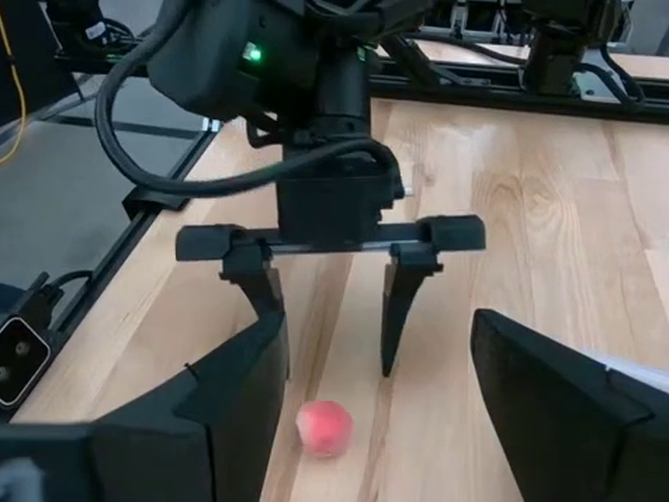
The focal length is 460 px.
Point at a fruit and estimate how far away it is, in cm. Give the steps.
Pixel: (322, 426)
Opposite edges: (324, 401), (324, 459)
Span in pixels = 459 - 401 = 58 px
Real span ≈ 3.3 cm
Depth = focal length · real span / span in pixels = 460 · 3.3 / 58 = 26.2 cm
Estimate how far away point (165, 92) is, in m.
0.22
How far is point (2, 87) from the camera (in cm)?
200.6
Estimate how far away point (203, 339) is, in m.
0.32
